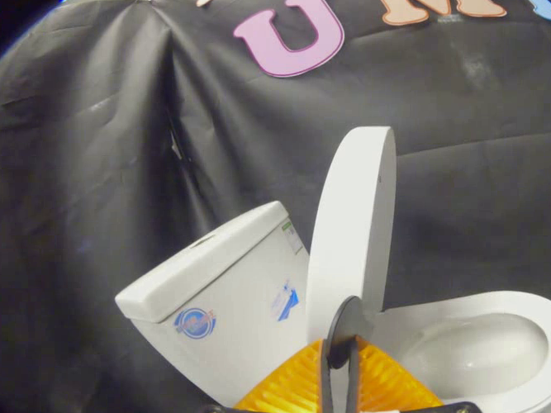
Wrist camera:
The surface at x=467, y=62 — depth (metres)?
0.453 metres
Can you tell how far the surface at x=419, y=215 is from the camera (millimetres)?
626 millimetres
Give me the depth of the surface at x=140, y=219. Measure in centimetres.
60.0 centimetres
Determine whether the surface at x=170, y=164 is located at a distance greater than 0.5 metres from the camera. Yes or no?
Yes
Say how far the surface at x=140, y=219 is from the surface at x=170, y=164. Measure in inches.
8.1 inches
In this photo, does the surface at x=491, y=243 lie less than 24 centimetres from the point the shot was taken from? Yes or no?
No
